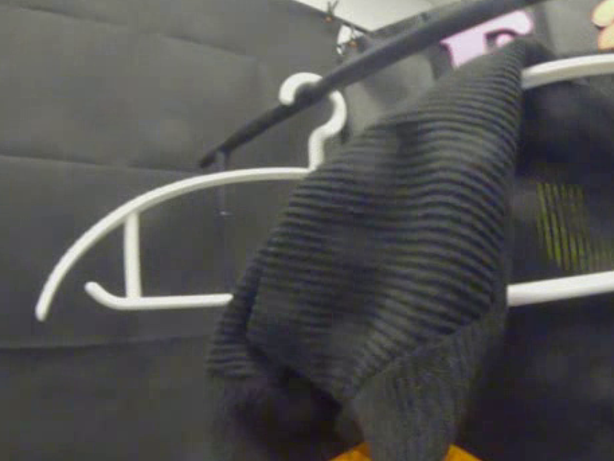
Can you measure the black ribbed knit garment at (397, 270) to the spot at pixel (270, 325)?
4.8 cm.
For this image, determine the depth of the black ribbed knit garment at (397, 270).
12.0 cm.
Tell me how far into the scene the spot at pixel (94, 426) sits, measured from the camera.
78.5 cm.
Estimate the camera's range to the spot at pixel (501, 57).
14.0 cm.
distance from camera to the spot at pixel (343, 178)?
13.6 cm.
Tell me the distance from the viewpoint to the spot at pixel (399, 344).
11.0 cm.
